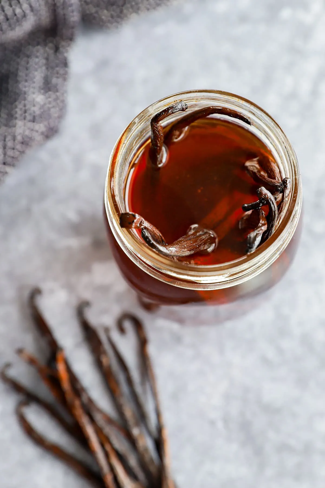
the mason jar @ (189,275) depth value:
285 millimetres
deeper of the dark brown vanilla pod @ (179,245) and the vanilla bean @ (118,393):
the vanilla bean
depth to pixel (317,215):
418 millimetres
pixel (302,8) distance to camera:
436 millimetres
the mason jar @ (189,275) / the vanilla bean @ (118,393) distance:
135 millimetres
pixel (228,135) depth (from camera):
317 millimetres
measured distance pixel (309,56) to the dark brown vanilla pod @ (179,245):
192 millimetres
